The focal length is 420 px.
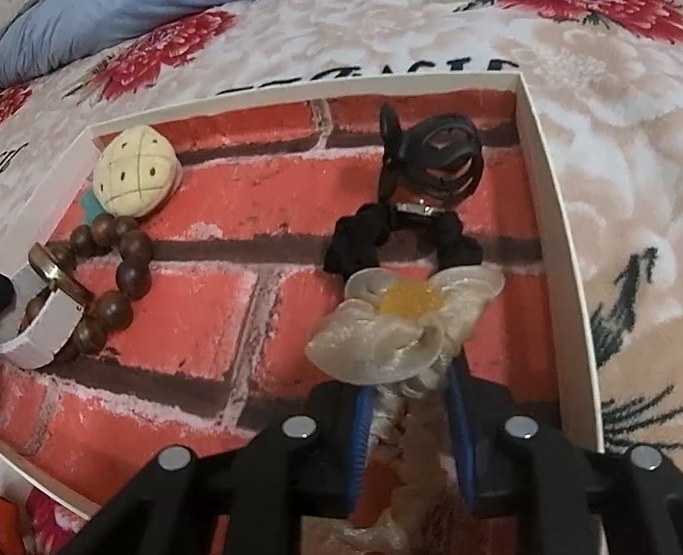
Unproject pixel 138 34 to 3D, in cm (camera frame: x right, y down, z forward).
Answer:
(-38.3, -41.4, 58.5)

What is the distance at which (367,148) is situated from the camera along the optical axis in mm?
226

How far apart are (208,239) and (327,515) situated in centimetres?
16.8

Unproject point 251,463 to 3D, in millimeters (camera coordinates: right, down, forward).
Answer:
(-17, 34, 70)

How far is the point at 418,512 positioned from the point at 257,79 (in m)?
0.331

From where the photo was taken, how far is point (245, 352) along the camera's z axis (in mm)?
166

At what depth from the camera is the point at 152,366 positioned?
0.560 feet

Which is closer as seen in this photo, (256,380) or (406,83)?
(256,380)

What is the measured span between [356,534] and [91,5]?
876mm

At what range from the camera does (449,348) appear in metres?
0.103

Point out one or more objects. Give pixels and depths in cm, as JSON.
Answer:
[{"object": "cream scrunchie", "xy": [398, 331], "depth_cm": 10.1}, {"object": "black scrunchie", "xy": [377, 237], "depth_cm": 16.5}]

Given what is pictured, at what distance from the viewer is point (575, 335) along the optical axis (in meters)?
0.111

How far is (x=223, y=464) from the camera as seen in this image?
7.6 centimetres

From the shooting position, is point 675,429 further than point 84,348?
No

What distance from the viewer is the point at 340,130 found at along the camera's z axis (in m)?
0.241

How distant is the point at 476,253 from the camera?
156 mm

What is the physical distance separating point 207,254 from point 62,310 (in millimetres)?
81

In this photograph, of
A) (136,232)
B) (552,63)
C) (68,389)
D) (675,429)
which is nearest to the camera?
(675,429)
